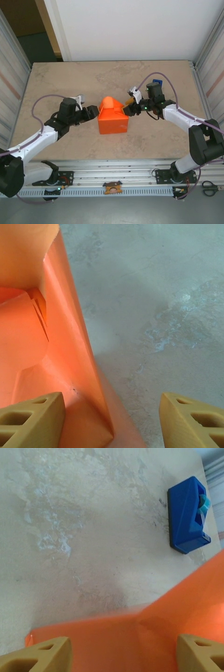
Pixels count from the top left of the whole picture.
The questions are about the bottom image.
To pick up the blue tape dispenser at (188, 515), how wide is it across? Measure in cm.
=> 8.4 cm
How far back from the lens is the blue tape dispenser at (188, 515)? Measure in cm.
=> 41.5 cm
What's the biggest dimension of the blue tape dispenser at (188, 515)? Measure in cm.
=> 15.7 cm
